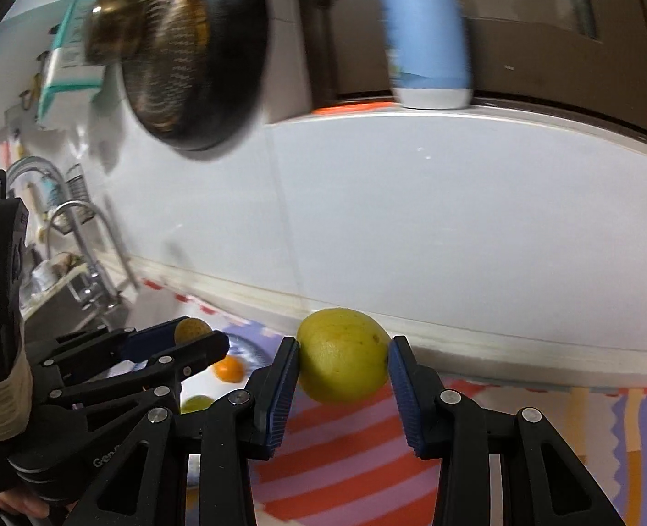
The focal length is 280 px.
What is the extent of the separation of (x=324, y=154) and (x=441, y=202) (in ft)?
0.32

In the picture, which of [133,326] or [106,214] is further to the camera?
[106,214]

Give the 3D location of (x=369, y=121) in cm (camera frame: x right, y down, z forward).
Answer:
(3.1, -9.9, 17.9)

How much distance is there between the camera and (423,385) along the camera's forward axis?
0.253 ft

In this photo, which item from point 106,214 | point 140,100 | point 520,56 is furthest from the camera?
point 106,214

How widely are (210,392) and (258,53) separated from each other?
33.4 centimetres

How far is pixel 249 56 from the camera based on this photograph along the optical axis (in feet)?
0.56

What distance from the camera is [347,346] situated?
105mm

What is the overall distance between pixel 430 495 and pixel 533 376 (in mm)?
147

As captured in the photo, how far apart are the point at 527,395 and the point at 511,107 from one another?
0.857ft

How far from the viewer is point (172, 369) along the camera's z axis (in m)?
0.11

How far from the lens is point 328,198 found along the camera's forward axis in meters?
0.23

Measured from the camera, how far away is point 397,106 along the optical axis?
18.7cm

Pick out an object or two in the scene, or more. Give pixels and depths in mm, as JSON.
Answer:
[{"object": "brown fruit", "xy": [192, 328], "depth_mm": 162}, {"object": "large yellow-green fruit", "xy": [343, 355], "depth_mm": 104}, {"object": "striped mat", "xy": [340, 470], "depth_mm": 193}]

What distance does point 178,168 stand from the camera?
0.30 meters

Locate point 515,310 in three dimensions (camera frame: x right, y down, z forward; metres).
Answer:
(0.162, 0.040, 0.197)

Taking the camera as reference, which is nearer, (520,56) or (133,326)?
(520,56)

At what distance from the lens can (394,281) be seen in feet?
0.80
